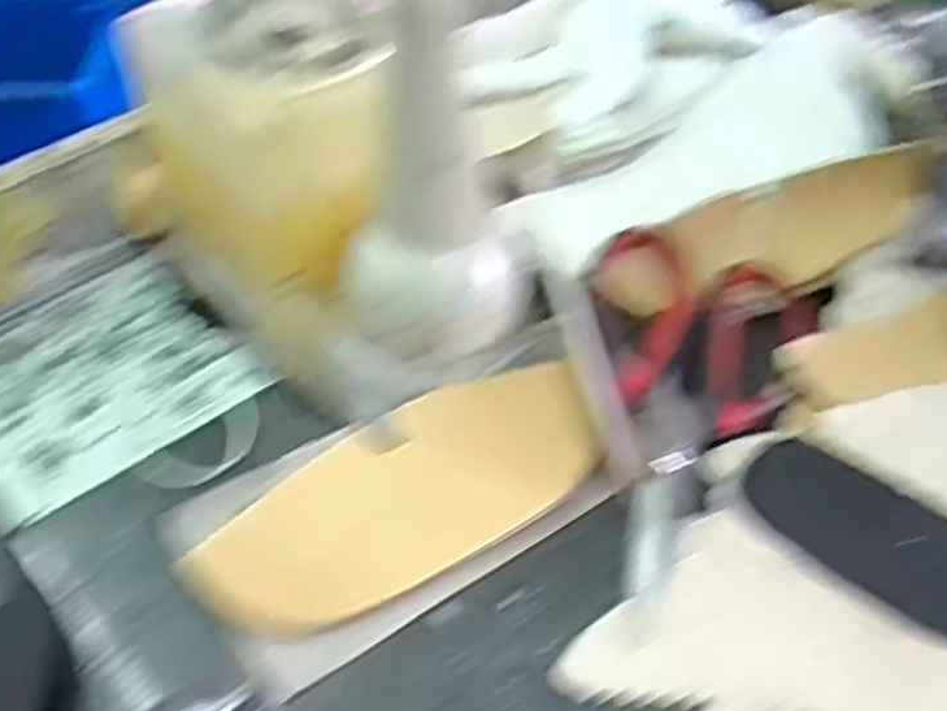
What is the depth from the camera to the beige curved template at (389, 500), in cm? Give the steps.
Edges: (210, 607), (581, 399)
Actual size across the view ≈ 15.9 cm
Size in the image = √((581 - 210)² + (607 - 399)²) = 425 px
Focal length ≈ 950 px
Depth = focal length · actual size / size in the image = 950 · 15.9 / 425 = 35.5 cm
